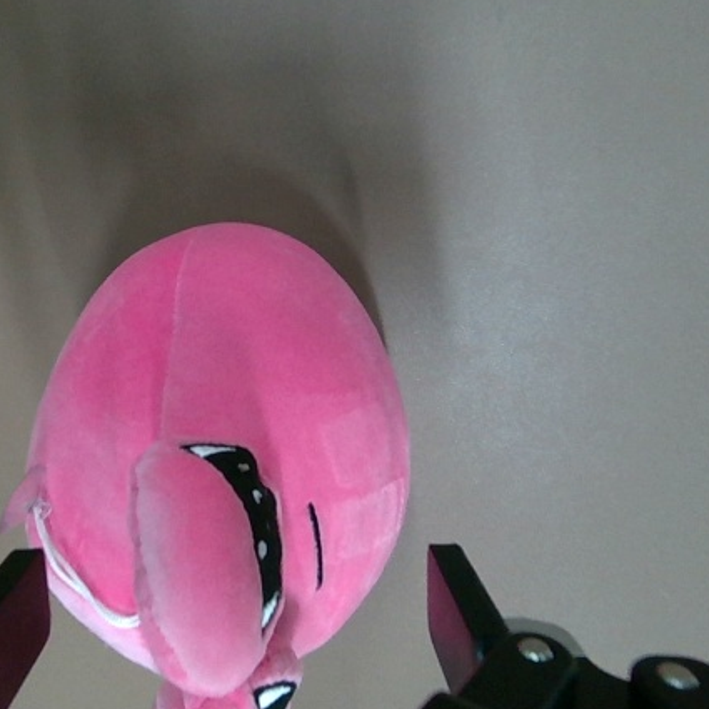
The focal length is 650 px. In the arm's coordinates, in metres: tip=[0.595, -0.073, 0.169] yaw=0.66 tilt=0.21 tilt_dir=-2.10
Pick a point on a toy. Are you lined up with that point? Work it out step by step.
Toy: pixel (212, 494)
Going straight down, the gripper lands at: (238, 557)
Gap right in the image: about -0.005 m
Gap up in the image: about 0.019 m
Image right, in the arm's axes = (cos(yaw), sin(yaw)) = (cos(0.66), sin(0.66)) = (0.790, 0.613)
Image up, in the arm's axes = (-sin(yaw), cos(yaw)) = (-0.613, 0.790)
Move = gap right * image right + gap up * image up = -0.005 * (0.790, 0.613) + 0.019 * (-0.613, 0.790) = (-0.016, 0.012) m
Goal = tip + move = (0.595, -0.073) + (-0.016, 0.012) = (0.579, -0.061) m
Distance to move = sqrt((-0.016)^2 + 0.012^2) = 0.02000 m
Lined up (within 0.02 m)? 0.02000 >= 0.02, so no
